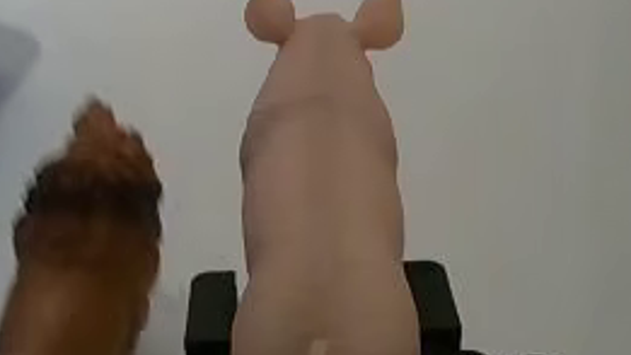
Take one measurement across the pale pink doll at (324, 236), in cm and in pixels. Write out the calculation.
Physical span ≈ 2.8 cm
Edge pixels: (241, 233), (406, 239)
Apparent span = √((406 − 241)² + (239 − 233)²) = 165 px
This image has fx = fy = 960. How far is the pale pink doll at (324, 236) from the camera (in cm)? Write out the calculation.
Distance = focal length × physical span ÷ apparent span = 960 × 2.8 ÷ 165 = 16.3 cm
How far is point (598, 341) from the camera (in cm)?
26.8
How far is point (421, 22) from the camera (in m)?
0.376
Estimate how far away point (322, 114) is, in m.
0.174
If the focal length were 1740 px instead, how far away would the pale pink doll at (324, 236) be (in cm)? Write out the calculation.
Distance = focal length × physical span ÷ apparent span = 1740 × 2.8 ÷ 165 = 29.5 cm
